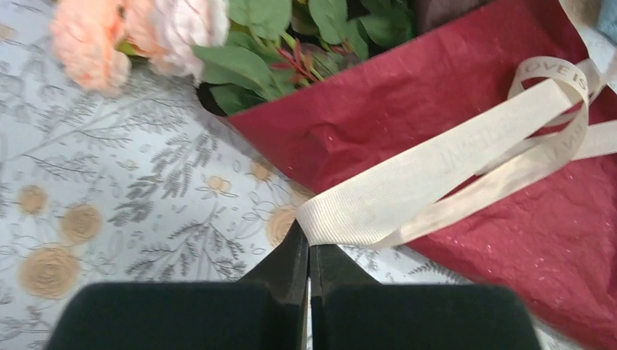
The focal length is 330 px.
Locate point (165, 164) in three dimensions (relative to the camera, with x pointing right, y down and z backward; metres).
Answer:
(-0.114, -0.008, -0.264)

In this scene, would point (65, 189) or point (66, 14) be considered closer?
point (66, 14)

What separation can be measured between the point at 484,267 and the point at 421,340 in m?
0.251

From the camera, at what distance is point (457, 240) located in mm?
240

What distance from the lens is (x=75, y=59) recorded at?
22.7cm

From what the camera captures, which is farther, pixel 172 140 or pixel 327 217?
pixel 172 140

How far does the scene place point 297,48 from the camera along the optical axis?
0.226m

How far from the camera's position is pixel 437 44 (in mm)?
215

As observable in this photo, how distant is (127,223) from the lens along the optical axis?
256mm

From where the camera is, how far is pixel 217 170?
0.880ft

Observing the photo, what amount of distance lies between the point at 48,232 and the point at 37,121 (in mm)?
85

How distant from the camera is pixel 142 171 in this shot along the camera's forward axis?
261mm

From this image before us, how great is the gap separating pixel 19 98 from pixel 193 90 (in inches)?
5.04

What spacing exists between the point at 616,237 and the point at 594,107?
0.346 feet

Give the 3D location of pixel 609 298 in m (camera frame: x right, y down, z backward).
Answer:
(0.237, 0.097, -0.249)

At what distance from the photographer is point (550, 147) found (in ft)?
0.777

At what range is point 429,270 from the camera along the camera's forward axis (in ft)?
0.920

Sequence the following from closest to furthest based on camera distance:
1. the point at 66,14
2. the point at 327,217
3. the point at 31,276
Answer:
the point at 327,217, the point at 66,14, the point at 31,276

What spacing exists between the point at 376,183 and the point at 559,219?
0.209 meters

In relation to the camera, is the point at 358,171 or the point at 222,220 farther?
the point at 222,220

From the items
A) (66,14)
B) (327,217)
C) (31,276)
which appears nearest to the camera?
(327,217)

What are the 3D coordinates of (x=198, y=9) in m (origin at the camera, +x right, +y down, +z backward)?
(-0.063, -0.094, -0.190)
